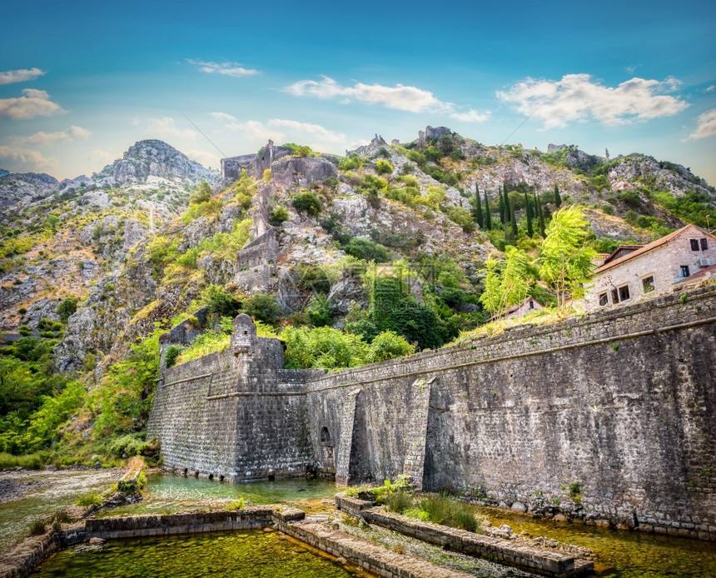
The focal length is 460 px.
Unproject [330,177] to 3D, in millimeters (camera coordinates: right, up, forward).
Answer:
(-3640, 14951, 62281)

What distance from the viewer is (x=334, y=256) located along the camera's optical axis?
44.8 meters

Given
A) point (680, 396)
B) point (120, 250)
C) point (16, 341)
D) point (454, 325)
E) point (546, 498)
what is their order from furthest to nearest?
point (120, 250) > point (16, 341) > point (454, 325) > point (546, 498) > point (680, 396)

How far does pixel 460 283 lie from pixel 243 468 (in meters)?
35.7

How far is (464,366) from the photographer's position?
43.1 feet

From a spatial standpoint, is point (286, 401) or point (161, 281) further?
point (161, 281)

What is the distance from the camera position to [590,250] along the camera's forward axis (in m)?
18.5

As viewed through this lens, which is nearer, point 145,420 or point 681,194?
point 145,420

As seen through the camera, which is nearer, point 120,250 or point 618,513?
point 618,513

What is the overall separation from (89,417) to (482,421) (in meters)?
32.5

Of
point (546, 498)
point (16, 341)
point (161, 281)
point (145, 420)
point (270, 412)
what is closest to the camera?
point (546, 498)

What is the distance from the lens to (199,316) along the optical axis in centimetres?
3506

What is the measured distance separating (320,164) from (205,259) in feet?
77.2

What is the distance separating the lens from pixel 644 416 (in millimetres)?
8859

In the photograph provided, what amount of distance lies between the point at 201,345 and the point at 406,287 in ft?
61.3

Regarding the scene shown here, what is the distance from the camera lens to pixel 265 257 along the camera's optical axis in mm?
43062

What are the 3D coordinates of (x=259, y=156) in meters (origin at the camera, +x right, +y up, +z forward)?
(-14.76, 19.74, 69.25)

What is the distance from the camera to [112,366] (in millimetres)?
33406

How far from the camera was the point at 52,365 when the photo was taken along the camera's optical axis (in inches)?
2004

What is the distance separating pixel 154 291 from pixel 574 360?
155 ft

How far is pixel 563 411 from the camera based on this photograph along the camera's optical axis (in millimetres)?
10391

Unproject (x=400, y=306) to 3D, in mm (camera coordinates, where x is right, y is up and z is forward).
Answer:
(3391, -1444, 37344)

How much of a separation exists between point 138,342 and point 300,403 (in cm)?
2390
